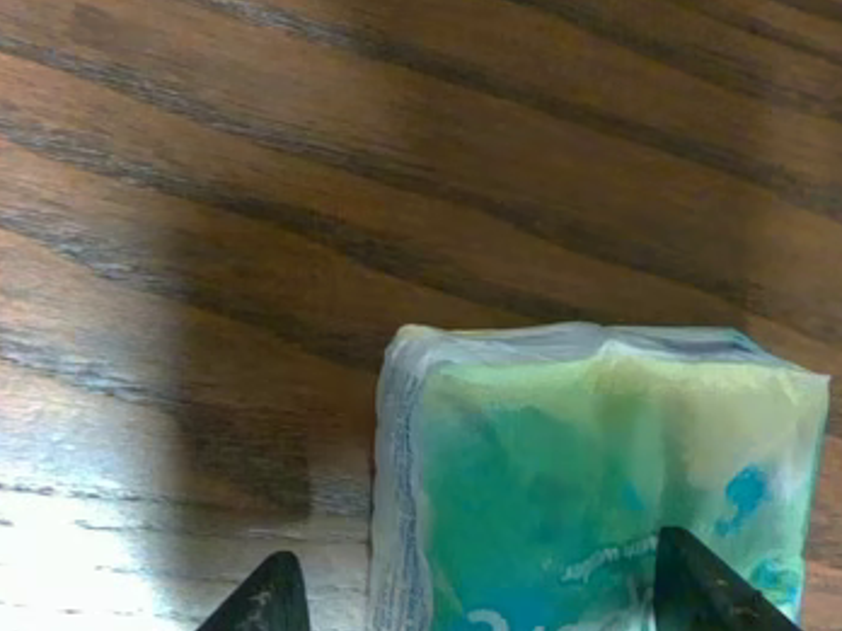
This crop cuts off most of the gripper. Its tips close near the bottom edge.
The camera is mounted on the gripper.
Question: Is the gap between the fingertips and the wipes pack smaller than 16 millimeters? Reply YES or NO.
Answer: NO

